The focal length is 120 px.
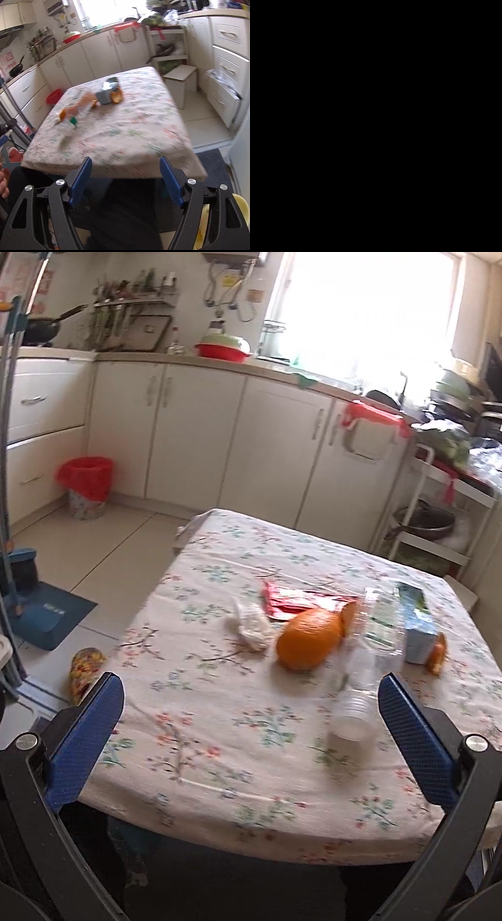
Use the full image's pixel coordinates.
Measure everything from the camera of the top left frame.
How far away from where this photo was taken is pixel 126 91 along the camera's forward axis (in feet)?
1.332

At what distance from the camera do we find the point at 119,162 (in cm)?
20.8

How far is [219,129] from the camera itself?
0.638 metres

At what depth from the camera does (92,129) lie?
0.302 m

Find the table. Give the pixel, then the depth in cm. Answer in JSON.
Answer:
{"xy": [145, 131], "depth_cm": 24.2}

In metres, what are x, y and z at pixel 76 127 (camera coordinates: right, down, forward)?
(-0.145, 0.006, 0.330)

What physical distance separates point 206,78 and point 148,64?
736mm

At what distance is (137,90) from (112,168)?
27.5cm

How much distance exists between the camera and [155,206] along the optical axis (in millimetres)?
453

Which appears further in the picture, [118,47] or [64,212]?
[118,47]

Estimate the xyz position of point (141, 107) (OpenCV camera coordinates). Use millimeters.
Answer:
(43, -47, 309)

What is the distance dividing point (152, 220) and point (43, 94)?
1.784 meters

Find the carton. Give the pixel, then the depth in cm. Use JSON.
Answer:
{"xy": [108, 92], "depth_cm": 34.9}

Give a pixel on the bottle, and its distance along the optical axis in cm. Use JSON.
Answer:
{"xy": [67, 127], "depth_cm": 30.8}

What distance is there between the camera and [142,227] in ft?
0.479

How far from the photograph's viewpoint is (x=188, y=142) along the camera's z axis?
19.2 centimetres

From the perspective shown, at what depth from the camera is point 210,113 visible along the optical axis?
0.758 meters

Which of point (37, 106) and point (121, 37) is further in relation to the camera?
point (37, 106)

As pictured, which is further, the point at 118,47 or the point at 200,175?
the point at 118,47

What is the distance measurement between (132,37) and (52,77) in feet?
3.902
